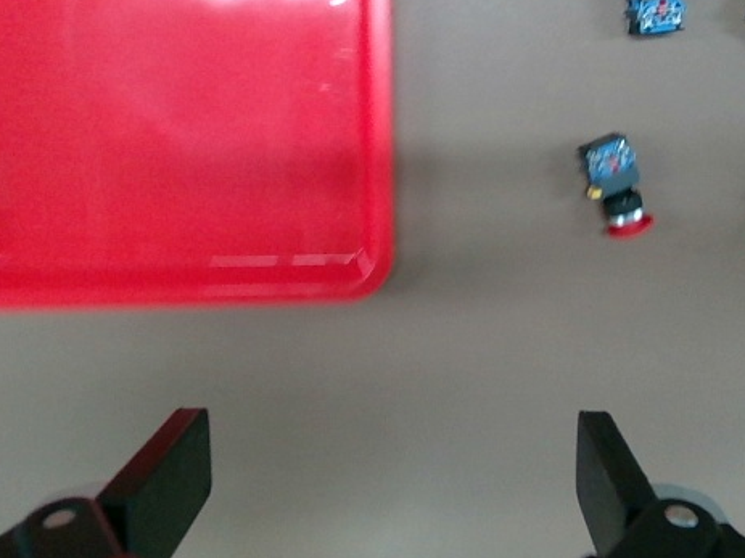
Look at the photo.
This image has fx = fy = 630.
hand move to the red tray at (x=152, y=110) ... Left 19.7 centimetres; up 9.4 centimetres; forward 30.0 centimetres.
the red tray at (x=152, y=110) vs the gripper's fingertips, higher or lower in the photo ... Higher.
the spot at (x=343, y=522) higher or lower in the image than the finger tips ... Lower.
